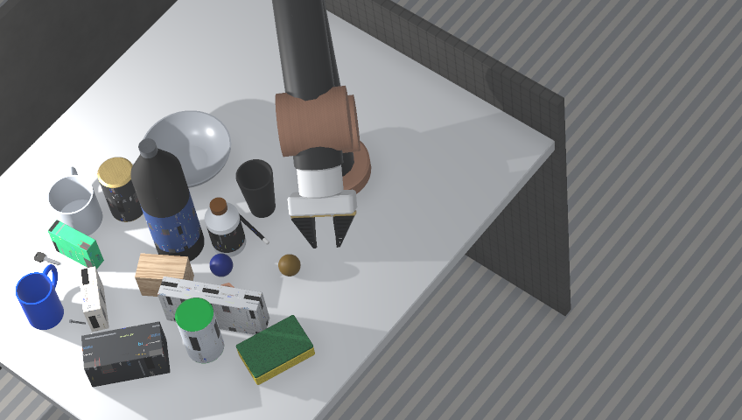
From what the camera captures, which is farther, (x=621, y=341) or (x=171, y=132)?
(x=621, y=341)

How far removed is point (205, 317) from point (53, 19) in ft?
2.43

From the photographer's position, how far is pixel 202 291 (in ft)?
11.28

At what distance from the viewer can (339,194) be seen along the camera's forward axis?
315.5 centimetres

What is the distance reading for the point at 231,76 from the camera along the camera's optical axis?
3797 mm

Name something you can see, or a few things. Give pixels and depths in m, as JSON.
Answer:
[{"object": "bowl", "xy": [193, 143], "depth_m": 3.715}]

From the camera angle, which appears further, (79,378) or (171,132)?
(171,132)

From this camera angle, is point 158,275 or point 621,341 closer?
point 158,275

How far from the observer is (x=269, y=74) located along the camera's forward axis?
12.435 feet

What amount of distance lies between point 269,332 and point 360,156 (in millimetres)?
388

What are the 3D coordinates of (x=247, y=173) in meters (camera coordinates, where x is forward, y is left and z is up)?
(3.576, 0.221, 0.065)

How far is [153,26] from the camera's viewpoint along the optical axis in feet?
12.73

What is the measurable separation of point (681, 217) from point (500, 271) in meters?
0.41

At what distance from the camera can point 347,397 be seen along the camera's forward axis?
4.12m

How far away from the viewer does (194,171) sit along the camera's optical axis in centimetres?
368.2

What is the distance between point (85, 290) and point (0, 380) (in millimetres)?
821

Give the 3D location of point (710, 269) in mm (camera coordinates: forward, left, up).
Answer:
(4198, -714, -124)

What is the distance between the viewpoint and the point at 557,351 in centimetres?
412.9
